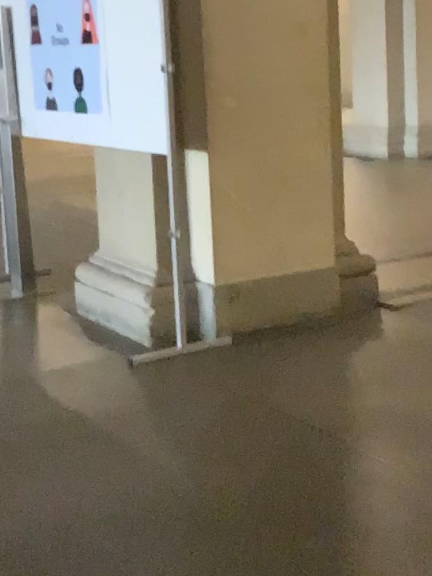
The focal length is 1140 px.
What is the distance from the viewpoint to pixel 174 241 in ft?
13.8

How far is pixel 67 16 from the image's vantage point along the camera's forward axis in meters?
4.84

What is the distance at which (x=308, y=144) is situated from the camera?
4442 millimetres

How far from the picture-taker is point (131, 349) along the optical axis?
173 inches

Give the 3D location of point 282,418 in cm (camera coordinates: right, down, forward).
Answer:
(20, 39, 351)

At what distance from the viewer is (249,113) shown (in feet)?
14.0

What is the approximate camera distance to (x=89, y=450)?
130 inches

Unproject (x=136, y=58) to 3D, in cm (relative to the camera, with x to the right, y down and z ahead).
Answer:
(-30, -87, 429)

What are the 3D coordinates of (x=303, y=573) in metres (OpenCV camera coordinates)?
(0.19, 0.61, 2.51)

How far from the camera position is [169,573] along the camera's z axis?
2537 mm

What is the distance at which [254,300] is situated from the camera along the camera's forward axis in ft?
14.5

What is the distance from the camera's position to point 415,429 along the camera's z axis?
335 centimetres
